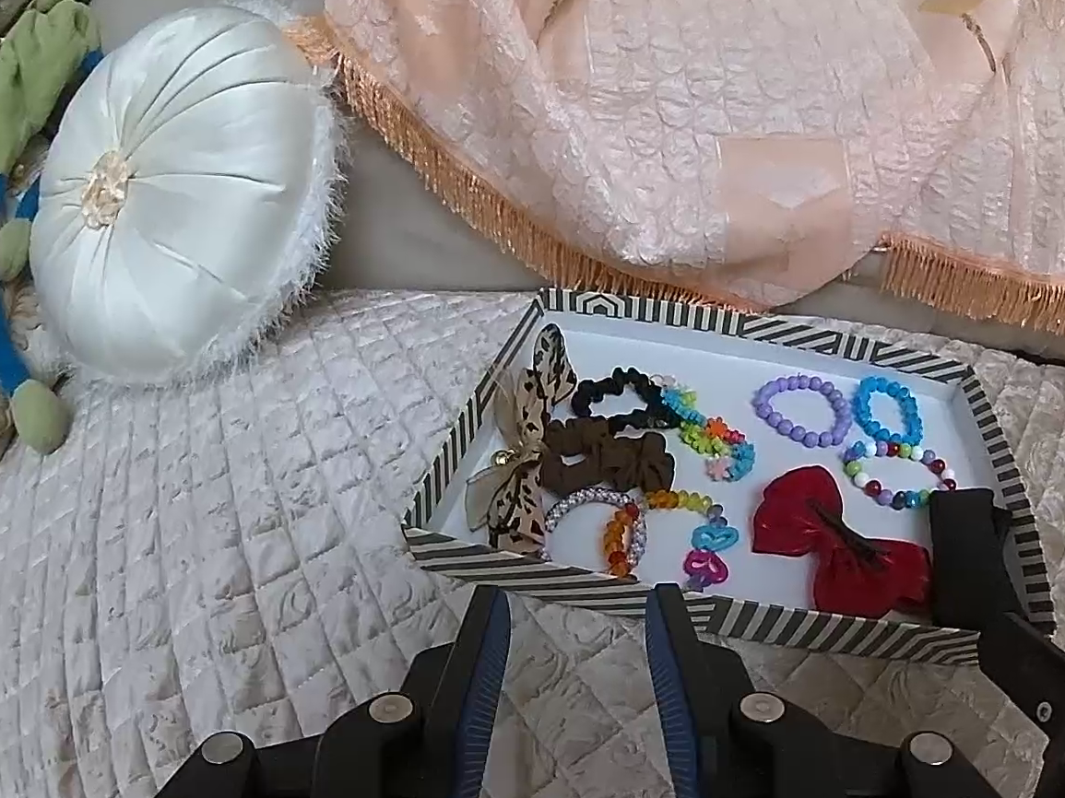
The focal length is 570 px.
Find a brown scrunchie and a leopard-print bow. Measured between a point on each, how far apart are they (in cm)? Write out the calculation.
Brown scrunchie: pixel (622, 463), depth ≈ 30.2 cm
Leopard-print bow: pixel (504, 504), depth ≈ 28.0 cm
Difference in the image plane ≈ 6.3 cm
Depth difference = 30.2 − 28.0 = 2.2 cm
Total distance = √(difference in the image plane² + depth difference²) = √(6.3² + 2.2²) = 6.7 cm
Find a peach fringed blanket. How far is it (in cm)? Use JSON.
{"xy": [663, 72], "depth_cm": 36.9}
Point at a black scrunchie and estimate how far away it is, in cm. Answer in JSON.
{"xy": [648, 416], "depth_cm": 33.1}
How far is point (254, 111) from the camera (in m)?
0.33
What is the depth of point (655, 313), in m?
0.40
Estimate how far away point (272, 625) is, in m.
0.25
